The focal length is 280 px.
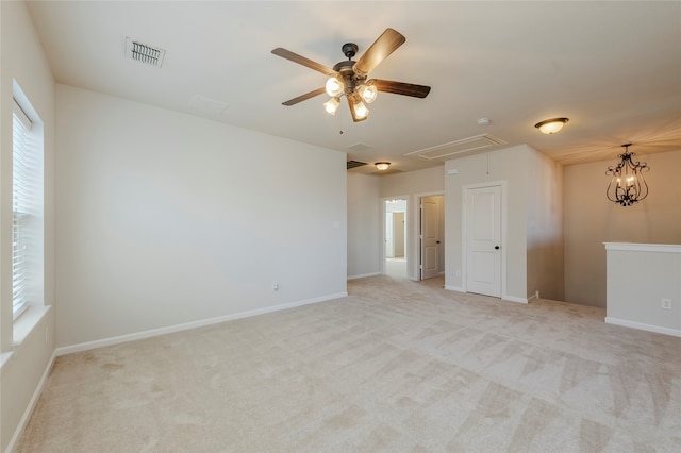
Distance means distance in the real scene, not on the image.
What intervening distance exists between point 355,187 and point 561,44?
17.0 feet

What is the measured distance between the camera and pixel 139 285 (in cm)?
326

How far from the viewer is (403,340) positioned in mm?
3172

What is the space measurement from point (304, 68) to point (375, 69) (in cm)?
63

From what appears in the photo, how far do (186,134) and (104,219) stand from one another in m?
1.35

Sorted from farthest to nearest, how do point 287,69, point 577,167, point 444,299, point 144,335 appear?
point 577,167
point 444,299
point 144,335
point 287,69

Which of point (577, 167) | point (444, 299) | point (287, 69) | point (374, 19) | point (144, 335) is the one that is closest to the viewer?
point (374, 19)

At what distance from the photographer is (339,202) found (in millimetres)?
5297

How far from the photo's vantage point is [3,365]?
1.47 metres

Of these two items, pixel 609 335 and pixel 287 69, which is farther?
pixel 609 335

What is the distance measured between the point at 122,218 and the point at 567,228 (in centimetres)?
799

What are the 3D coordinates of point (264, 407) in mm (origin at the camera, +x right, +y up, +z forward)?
(-543, -1296, 2023)

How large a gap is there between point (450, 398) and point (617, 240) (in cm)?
585

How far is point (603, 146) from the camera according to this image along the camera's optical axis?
475 centimetres

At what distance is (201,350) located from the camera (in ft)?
9.69

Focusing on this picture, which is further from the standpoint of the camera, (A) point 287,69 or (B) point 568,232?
(B) point 568,232

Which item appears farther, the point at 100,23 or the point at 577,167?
the point at 577,167

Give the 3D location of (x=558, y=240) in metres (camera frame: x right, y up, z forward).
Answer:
(4.60, -0.30, 5.99)

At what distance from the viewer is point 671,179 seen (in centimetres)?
500

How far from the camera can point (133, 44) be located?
7.32ft

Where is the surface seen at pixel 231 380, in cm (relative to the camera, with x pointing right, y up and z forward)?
(-92, -130, 239)

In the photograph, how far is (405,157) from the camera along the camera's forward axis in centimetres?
565

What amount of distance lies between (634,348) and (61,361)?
5762 millimetres
